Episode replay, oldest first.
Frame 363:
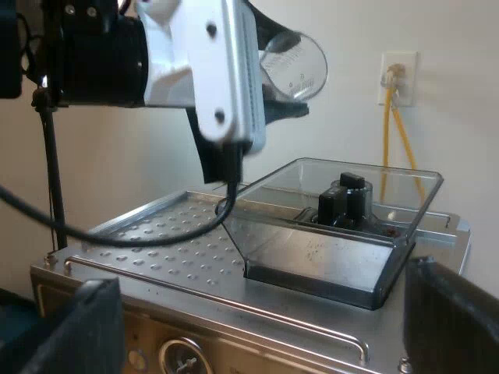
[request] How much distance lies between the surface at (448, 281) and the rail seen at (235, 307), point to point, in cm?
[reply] Around 22.5 cm
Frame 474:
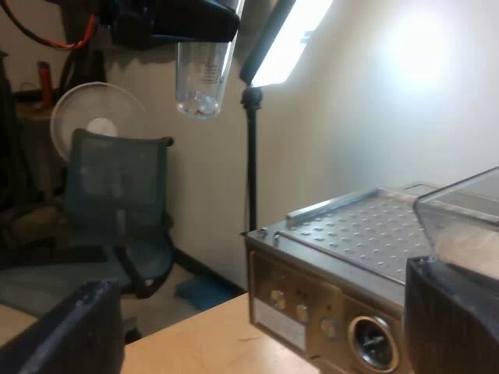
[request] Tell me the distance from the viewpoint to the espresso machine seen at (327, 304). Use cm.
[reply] Around 37.4 cm
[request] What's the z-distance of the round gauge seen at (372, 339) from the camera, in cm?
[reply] Around 35.0 cm
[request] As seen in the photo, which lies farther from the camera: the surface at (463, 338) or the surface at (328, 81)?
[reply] The surface at (328, 81)
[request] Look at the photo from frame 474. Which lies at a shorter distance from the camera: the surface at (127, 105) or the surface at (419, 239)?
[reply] The surface at (419, 239)
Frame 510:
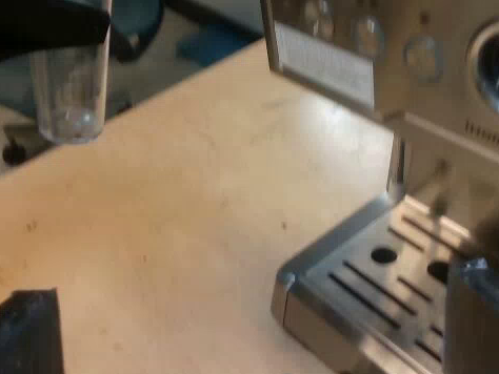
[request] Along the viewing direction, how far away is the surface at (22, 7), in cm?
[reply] Around 32.0 cm
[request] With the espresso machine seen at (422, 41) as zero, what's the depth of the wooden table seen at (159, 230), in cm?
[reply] Around 35.2 cm
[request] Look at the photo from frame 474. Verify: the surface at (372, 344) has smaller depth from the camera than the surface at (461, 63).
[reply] Yes
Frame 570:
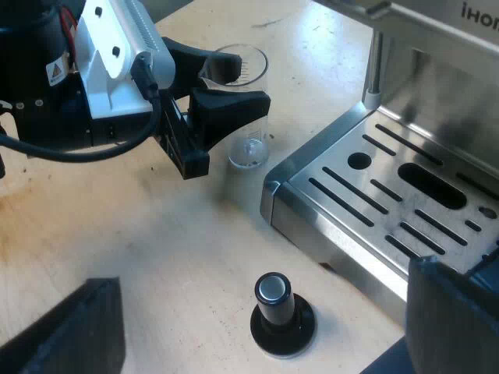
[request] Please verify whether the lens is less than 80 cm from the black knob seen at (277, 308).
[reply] Yes
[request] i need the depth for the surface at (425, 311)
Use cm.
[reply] Around 10.0 cm
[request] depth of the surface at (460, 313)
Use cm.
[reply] Around 8.7 cm
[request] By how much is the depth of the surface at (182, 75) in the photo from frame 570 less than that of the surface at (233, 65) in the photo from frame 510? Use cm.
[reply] 40.6 cm
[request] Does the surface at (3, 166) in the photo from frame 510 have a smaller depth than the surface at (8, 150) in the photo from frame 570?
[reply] No
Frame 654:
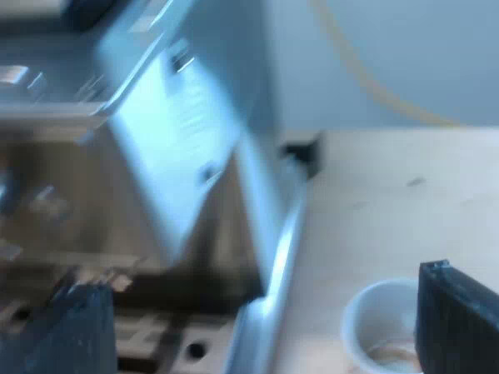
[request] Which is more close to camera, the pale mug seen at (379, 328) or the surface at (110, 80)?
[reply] The surface at (110, 80)
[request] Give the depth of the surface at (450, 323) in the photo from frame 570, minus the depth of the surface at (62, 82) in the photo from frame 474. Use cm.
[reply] -291.5 cm
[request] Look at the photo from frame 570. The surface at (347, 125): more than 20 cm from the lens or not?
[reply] Yes
